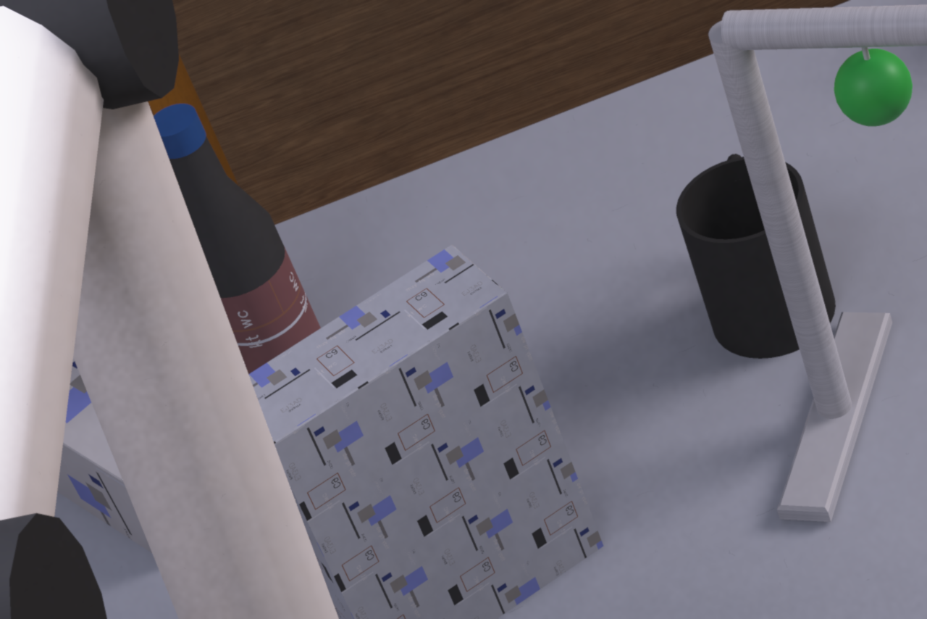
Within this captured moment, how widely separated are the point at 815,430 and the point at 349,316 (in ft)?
0.960

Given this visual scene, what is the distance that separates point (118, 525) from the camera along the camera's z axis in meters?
1.664

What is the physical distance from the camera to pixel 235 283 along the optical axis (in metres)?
1.617

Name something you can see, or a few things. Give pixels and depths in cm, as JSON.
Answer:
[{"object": "ball", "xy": [873, 88], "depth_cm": 135.6}, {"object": "box", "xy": [426, 451], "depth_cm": 143.8}]

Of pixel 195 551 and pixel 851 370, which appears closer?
pixel 195 551

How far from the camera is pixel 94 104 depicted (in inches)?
41.86

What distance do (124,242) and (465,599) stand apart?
45.5 cm

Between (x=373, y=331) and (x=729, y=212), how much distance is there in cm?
30.7

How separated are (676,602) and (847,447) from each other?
13.6 cm

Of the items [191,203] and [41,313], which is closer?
[41,313]

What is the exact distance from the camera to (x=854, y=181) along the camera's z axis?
171.5 cm

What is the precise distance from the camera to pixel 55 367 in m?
0.980

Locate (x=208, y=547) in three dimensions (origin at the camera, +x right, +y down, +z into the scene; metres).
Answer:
(-0.113, 0.105, 1.186)

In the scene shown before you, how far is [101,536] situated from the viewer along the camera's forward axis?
65.98 inches

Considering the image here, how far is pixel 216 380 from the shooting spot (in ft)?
3.805

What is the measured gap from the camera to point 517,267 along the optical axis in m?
1.750

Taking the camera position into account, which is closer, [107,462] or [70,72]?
[70,72]

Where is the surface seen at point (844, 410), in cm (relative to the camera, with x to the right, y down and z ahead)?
(22.0, 5.8, 154.6)
